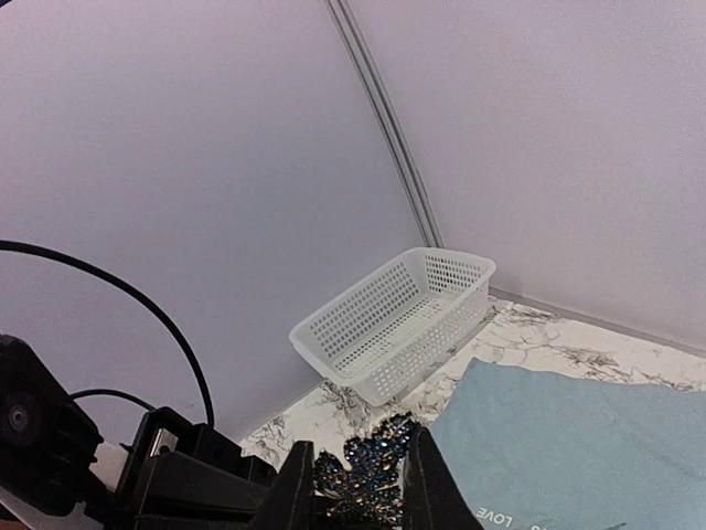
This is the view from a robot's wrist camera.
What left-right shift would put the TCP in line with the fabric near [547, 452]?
Just about 10.0 inches to the right.
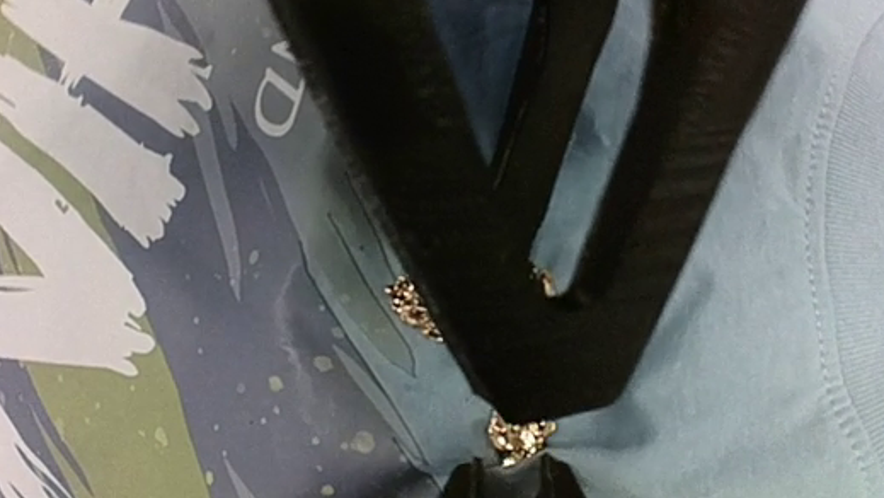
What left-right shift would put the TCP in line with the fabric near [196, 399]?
Just about 2.6 inches to the left.
